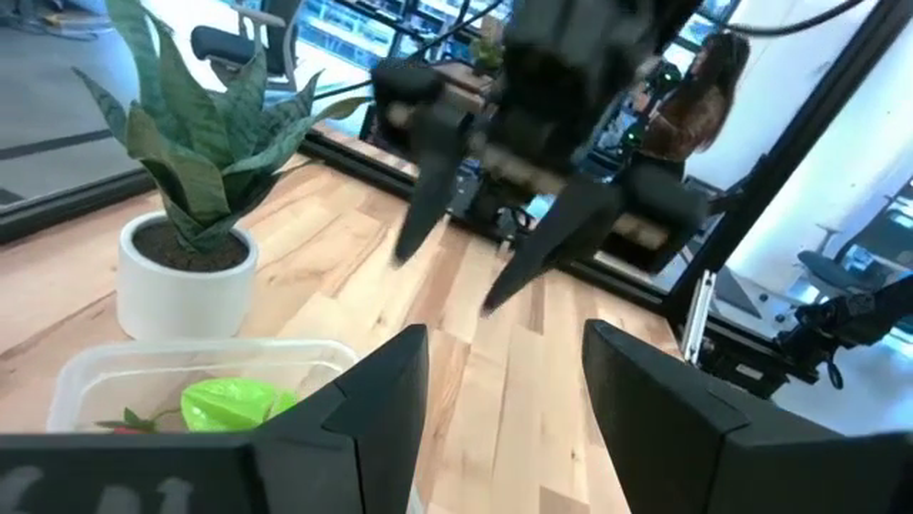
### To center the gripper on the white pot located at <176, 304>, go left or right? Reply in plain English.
From the hand's current position, the white pot located at <176, 304> is to the left.

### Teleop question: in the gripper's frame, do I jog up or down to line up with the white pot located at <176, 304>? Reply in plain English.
In the gripper's own frame, the vertical direction toward the white pot located at <176, 304> is down.

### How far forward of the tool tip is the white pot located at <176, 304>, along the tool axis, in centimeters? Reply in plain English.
In the gripper's forward direction, the gap from the tips to the white pot located at <176, 304> measures 20.6 cm.

